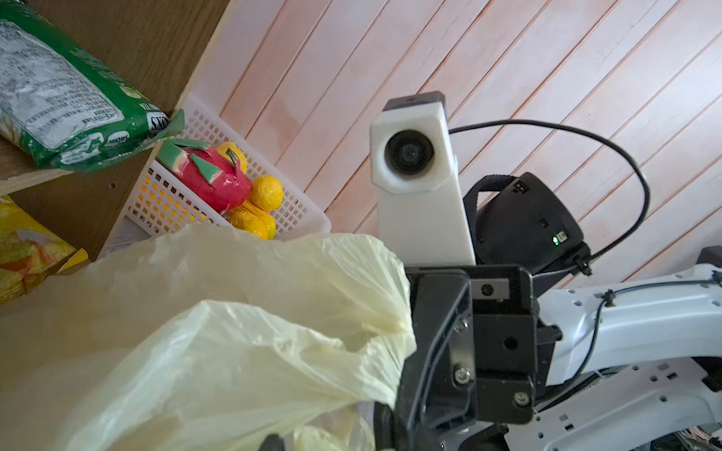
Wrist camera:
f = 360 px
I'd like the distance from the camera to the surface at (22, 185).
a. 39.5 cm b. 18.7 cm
b. 18.7 cm

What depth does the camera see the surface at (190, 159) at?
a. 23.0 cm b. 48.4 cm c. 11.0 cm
b. 48.4 cm

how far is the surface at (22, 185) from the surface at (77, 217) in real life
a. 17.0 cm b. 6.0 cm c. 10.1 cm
a. 17.0 cm

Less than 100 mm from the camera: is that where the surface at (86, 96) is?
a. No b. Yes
a. No

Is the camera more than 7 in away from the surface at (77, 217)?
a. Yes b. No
a. Yes

